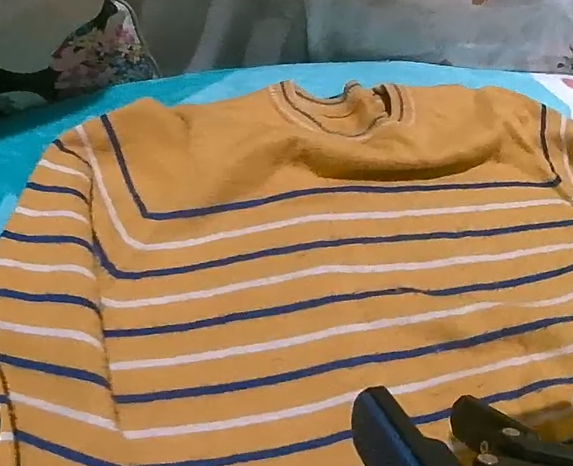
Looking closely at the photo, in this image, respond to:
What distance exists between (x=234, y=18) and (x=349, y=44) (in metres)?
0.12

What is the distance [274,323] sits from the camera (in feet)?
0.87

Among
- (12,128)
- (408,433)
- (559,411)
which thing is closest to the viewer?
(408,433)

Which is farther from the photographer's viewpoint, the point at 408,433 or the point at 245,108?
the point at 245,108

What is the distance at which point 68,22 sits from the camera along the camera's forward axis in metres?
0.32

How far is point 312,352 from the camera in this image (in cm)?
25.6

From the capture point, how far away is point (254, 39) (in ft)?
1.54

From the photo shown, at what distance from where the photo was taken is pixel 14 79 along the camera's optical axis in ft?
1.09

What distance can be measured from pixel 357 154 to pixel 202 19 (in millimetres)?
235

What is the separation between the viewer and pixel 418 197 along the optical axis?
33.6 centimetres

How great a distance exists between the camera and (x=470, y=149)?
0.35m

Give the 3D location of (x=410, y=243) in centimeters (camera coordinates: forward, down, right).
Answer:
(31.0, 0.6, 8.6)

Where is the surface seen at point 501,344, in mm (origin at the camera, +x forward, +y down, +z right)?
(268, 66, 141)

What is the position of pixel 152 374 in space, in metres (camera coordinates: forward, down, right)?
(0.240, 0.079, -0.072)

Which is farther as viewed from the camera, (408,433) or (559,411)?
(559,411)

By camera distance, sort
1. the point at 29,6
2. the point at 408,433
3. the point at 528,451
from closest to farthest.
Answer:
the point at 408,433 → the point at 528,451 → the point at 29,6

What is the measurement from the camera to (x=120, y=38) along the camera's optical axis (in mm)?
385

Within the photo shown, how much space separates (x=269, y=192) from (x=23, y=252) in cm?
17.1

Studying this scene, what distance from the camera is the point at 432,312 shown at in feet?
0.91

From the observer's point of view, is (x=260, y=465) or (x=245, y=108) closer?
(x=260, y=465)

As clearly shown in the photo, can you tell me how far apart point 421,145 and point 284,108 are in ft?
0.38

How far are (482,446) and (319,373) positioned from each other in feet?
0.37

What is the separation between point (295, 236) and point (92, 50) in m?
0.25
